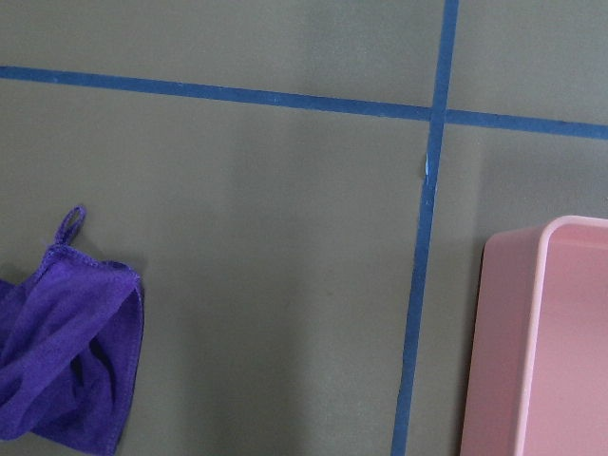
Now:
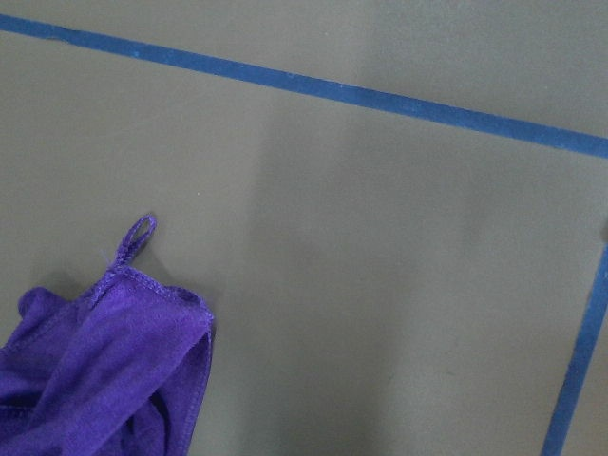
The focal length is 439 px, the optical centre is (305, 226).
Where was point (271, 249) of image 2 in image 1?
[181, 219]
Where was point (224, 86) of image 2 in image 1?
[130, 98]
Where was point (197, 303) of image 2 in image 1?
[125, 269]
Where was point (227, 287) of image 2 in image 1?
[150, 255]
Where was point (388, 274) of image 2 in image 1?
[273, 225]
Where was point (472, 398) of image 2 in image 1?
[348, 310]
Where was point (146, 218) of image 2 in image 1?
[77, 208]
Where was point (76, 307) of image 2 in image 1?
[23, 287]
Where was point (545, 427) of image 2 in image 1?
[403, 322]
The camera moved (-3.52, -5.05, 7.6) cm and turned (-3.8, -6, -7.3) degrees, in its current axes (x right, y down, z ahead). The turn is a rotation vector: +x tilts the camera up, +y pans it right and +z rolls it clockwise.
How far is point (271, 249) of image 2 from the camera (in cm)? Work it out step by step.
Same point in image 1: (181, 219)
Lens distortion: small
Corrected for the turn = (181, 219) rotated by (3.8, 6, 7.3) degrees = (233, 178)
Parallax in y = 178 − 249 = -71 px
Pixels from centre = 178 − 226 = -48 px
Depth = (focal length × move down − pixels from centre × move ahead) / parallax = (439 × (-5.05) − (-48) × 7.6) / (-71) = (-2216.95 − (-364.8)) / (-71) = -1852.15 / (-71) = 26.1 cm
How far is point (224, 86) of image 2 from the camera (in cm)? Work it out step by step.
Same point in image 1: (130, 98)
Lens distortion: small
Corrected for the turn = (130, 98) rotated by (3.8, 6, 7.3) degrees = (197, 52)
Parallax in y = 52 − 86 = -34 px
Pixels from centre = 52 − 226 = -174 px
Depth = (focal length × move down − pixels from centre × move ahead) / parallax = (439 × (-5.05) − (-174) × 7.6) / (-34) = (-2216.95 − (-1322.4)) / (-34) = -894.55 / (-34) = 26.3 cm
